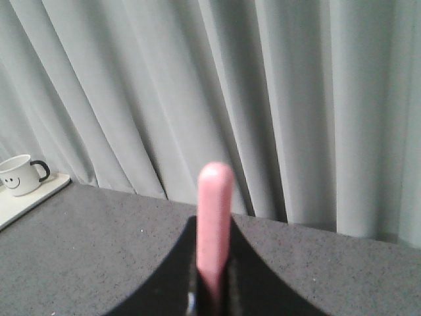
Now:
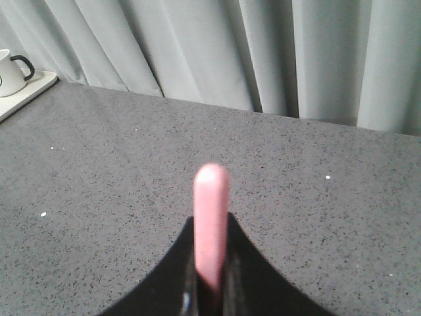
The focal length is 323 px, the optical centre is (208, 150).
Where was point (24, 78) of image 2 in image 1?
[39, 179]
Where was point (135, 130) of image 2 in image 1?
[141, 230]
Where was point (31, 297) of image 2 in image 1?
out of view
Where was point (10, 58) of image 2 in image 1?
[30, 163]
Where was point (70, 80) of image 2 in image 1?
[82, 182]
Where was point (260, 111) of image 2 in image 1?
[253, 215]
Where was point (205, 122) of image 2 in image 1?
hidden
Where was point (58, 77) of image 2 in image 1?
[71, 179]
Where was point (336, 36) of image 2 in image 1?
[311, 159]
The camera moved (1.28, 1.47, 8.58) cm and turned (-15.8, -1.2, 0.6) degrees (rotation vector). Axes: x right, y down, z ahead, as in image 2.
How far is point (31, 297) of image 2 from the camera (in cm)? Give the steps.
Same point in image 1: out of view, so can't triangulate
Depth by eye ≈ 37.5 cm
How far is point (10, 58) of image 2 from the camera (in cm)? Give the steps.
Same point in image 1: (30, 163)
Lens distortion: small
Corrected for the turn = (30, 163) rotated by (15.8, 1.2, -0.6) degrees = (34, 75)
Disparity in x = 34 − 10 = 24 px
Pixels from centre = 34 − 208 = -174 px
Depth = (focal length × move right − pixels from centre × move ahead) / disparity = (323 × 1.28 − (-174) × 8.58) / 24 = (413.44 − (-1492.92)) / 24 = 1906.36 / 24 = 79.4 cm
